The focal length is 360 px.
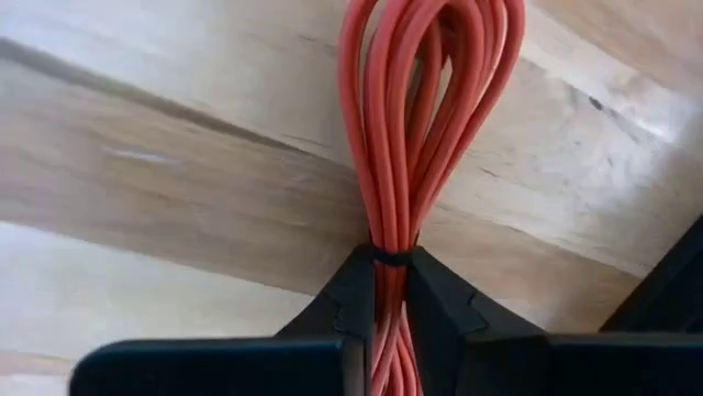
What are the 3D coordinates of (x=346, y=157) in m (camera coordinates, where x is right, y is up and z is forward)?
(-0.003, 0.009, 0.082)

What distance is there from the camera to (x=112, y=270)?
81mm

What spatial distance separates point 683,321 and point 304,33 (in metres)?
0.163

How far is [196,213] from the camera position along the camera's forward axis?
8.0cm

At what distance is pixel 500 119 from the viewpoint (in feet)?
0.282

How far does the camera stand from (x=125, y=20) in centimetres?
6.4

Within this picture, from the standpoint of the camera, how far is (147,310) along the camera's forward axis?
0.087 meters

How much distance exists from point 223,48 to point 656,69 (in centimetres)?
10.3

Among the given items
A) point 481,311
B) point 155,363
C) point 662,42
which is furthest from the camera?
point 662,42

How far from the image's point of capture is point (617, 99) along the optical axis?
90 mm

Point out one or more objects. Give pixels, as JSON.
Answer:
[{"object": "red cable", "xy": [423, 121]}]

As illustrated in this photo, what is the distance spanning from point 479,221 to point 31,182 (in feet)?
0.335

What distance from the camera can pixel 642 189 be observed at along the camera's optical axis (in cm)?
10.3

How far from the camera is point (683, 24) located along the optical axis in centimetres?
8.6

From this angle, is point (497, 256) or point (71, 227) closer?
point (71, 227)

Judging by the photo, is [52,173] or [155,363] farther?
[52,173]

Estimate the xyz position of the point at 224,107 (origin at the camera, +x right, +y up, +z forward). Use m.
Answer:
(-0.027, 0.019, 0.073)

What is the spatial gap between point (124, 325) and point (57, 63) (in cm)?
6.0
